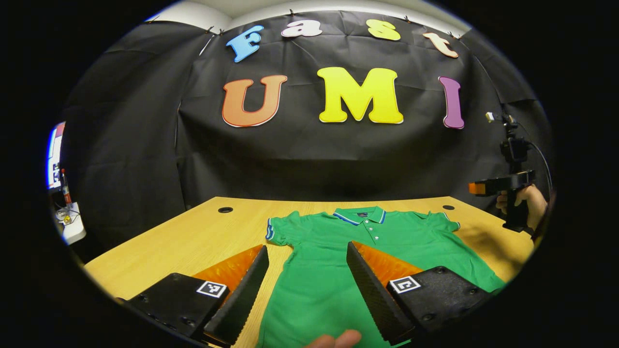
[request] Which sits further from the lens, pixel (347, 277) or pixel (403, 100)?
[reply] Pixel (403, 100)
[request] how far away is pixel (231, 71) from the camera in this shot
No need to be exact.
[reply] 547 mm
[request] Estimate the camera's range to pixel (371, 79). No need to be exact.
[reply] 491 mm
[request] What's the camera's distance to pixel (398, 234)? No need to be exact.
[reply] 320 mm
